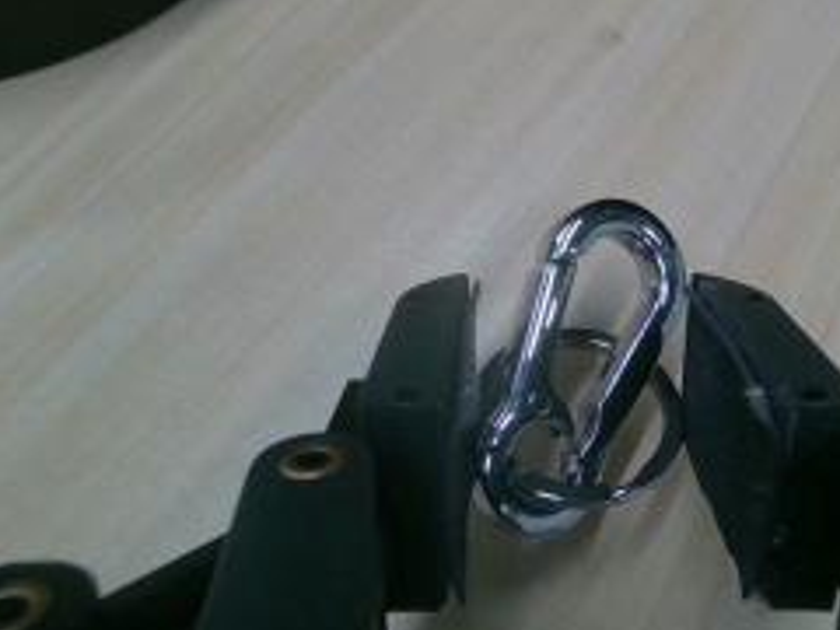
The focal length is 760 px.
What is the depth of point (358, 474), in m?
0.068
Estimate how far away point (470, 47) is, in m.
0.158
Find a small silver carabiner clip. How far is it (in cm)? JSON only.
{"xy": [540, 502], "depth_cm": 9.0}
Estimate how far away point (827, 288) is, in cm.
13.6
